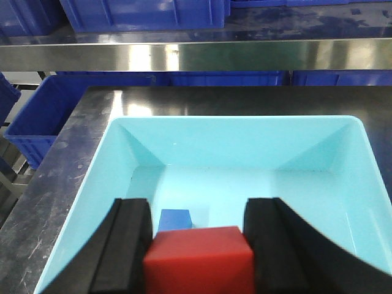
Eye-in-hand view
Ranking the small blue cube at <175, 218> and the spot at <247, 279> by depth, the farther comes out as the small blue cube at <175, 218>.
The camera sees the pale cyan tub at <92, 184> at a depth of 0.34 m.
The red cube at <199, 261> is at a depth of 0.09 m.
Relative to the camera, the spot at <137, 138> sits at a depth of 0.43 m.
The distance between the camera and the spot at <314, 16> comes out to 0.58 m.
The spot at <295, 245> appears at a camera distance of 0.08 m.
